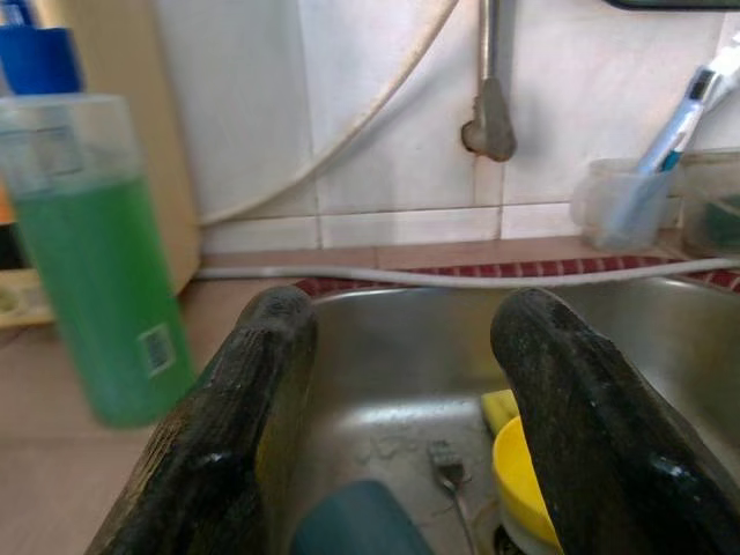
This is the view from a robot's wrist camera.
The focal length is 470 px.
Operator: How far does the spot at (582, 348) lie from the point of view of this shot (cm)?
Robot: It's roughly 7.6 centimeters from the lens.
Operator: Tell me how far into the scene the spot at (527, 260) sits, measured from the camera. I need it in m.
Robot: 0.455 meters.
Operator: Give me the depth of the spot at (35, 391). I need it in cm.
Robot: It's 29.3 centimeters away.
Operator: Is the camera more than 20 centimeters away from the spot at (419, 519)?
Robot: Yes.
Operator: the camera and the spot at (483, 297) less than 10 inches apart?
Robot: No.
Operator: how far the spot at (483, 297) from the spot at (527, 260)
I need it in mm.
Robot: It's about 67 millimeters.
